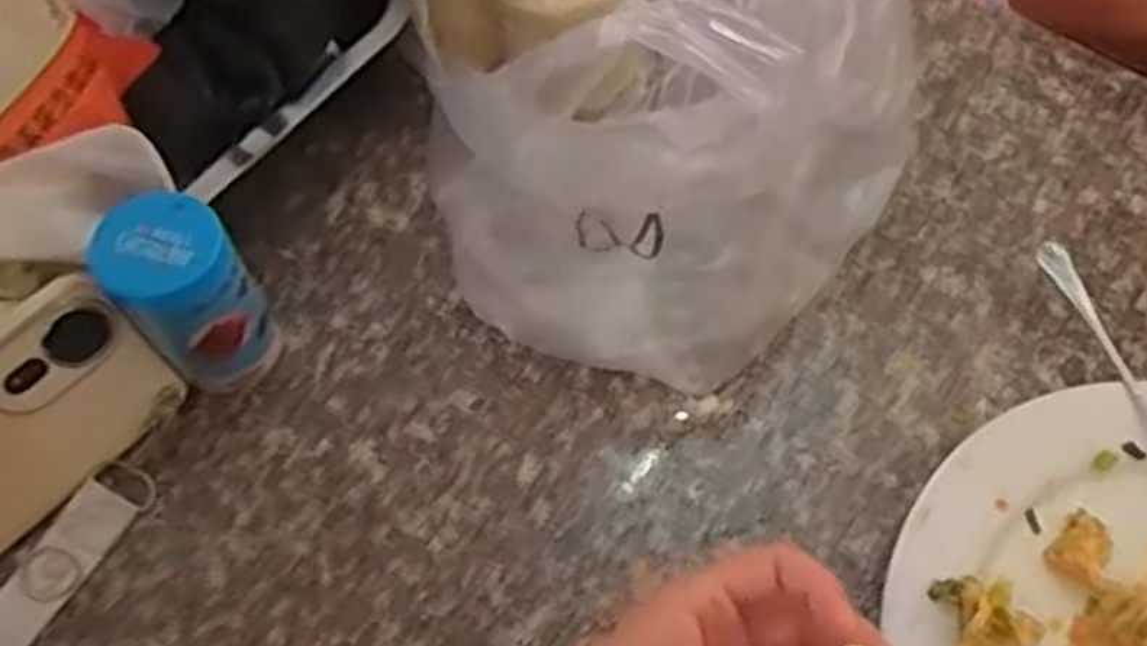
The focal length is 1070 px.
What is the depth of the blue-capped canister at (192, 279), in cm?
45.6
